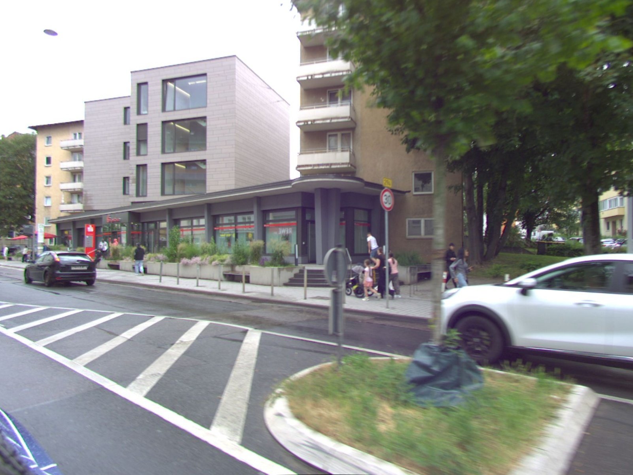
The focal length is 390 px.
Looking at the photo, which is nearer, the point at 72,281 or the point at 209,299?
the point at 209,299

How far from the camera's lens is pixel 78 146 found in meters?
52.2

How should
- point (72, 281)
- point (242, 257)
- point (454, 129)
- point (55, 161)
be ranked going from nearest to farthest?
point (454, 129) < point (72, 281) < point (242, 257) < point (55, 161)

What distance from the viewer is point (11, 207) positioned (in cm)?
5544

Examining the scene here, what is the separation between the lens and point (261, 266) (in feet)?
56.2

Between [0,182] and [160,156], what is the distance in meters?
37.0

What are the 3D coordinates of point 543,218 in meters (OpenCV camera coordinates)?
(24.32, -1.94, 41.43)

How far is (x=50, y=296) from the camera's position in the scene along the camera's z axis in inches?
521

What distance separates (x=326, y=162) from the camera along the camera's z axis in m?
23.7

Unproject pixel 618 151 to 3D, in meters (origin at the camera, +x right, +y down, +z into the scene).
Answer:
(6.80, -1.89, 8.67)

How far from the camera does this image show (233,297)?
44.4 feet

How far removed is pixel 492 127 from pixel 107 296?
1361 cm

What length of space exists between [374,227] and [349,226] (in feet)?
6.15

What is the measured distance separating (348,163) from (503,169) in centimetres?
860

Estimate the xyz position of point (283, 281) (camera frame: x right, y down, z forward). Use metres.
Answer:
(-1.33, 1.78, 16.40)

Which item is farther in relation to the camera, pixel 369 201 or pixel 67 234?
pixel 67 234

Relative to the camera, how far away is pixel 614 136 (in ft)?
30.1

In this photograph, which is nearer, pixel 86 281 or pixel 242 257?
pixel 86 281

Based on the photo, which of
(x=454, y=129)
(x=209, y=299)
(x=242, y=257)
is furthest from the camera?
(x=242, y=257)

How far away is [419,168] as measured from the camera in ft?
76.2

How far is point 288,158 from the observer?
42.4 meters

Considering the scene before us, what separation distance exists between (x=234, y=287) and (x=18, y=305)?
7263 mm

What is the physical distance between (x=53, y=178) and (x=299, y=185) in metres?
50.8
